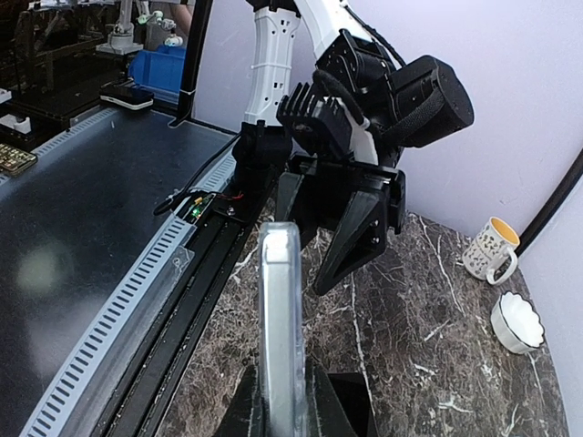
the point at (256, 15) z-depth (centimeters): 42.4
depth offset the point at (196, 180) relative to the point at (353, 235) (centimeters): 36.1
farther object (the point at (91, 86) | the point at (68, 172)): point at (91, 86)
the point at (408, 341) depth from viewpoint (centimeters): 42.5
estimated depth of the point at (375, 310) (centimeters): 45.7
